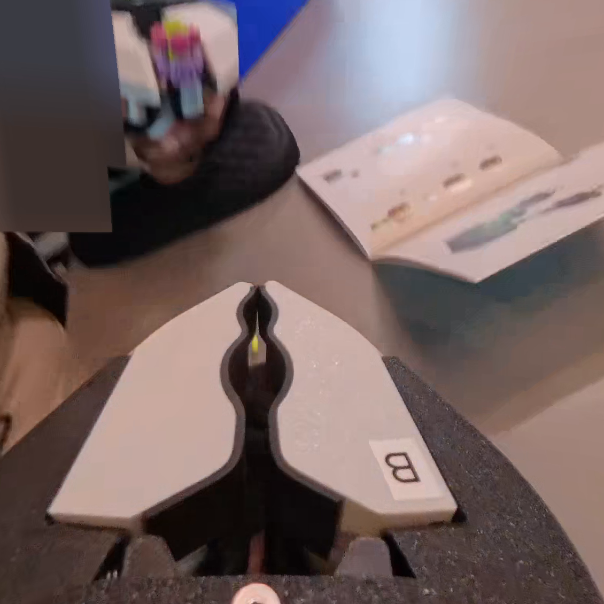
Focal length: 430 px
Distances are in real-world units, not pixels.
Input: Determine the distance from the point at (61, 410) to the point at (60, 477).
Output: 1.6 centimeters
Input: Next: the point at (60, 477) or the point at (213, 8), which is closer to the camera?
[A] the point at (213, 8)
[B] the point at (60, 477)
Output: B
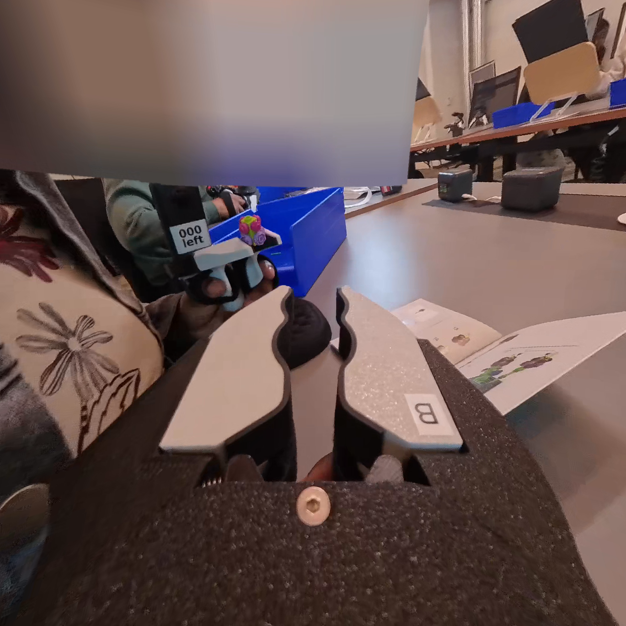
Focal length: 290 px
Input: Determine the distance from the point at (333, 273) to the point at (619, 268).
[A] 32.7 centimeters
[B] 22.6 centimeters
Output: A
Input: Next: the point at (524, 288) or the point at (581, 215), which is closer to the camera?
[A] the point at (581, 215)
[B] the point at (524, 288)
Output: B
